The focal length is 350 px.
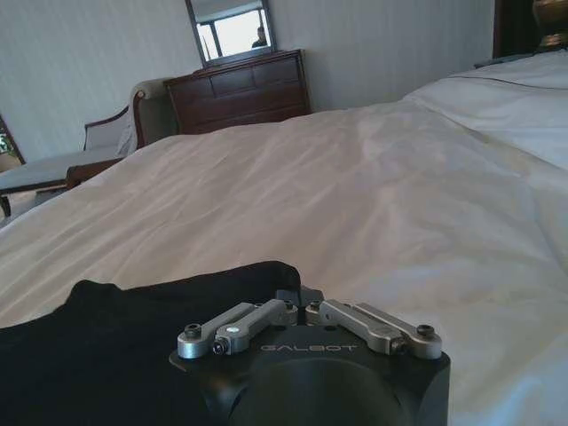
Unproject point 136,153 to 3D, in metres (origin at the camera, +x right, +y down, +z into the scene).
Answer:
(-0.532, -0.231, 1.278)

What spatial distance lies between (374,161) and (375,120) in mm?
371

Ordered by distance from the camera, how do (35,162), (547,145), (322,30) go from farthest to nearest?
1. (35,162)
2. (322,30)
3. (547,145)

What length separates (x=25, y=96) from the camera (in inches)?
131.98

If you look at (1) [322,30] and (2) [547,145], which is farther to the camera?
(1) [322,30]

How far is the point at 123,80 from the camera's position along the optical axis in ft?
10.506

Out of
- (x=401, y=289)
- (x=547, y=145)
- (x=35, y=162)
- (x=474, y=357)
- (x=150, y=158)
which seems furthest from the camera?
(x=35, y=162)

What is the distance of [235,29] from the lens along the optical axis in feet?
9.529

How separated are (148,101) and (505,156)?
2.618 m

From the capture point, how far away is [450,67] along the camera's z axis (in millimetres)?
2858

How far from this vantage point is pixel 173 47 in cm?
303.2

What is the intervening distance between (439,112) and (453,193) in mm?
519

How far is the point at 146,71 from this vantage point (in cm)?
314.9

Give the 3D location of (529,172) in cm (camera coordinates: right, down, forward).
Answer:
(40.7, -7.1, 56.4)

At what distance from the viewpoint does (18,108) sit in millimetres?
3411

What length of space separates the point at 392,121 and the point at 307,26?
2360 mm

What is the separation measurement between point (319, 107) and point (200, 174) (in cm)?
251.0

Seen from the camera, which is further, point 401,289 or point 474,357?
point 401,289

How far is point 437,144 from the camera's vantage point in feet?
2.204

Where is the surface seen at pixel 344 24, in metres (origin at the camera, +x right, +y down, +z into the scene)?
(0.525, -1.564, 2.820)

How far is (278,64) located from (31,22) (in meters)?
2.321

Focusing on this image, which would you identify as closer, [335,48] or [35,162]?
[335,48]

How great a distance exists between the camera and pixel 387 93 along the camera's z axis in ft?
9.877
